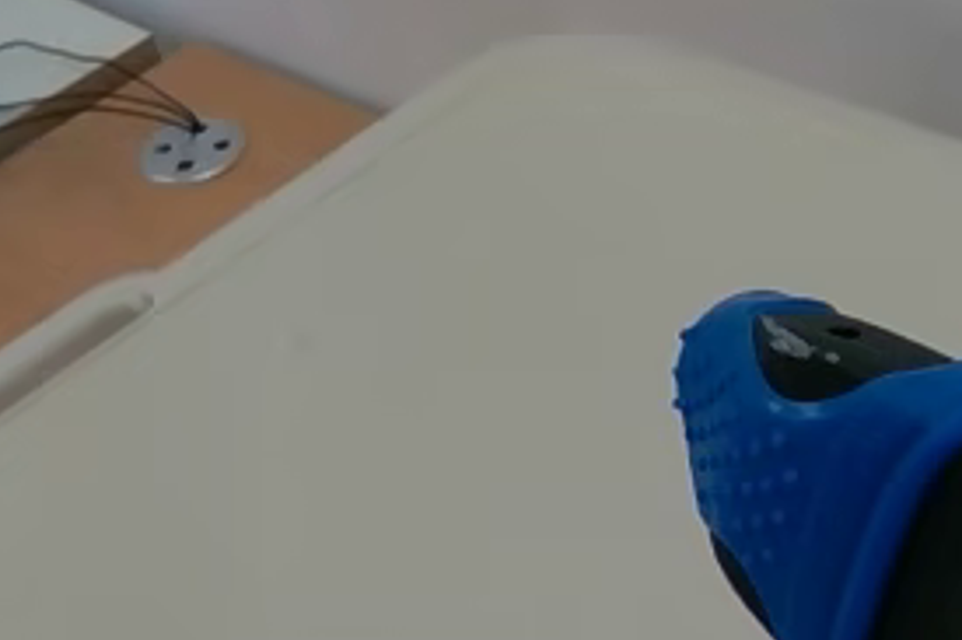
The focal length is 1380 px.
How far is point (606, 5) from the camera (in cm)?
74.2
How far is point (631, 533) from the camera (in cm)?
37.7
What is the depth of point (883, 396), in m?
0.094
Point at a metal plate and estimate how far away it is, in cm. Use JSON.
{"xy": [176, 159], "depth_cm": 95.5}
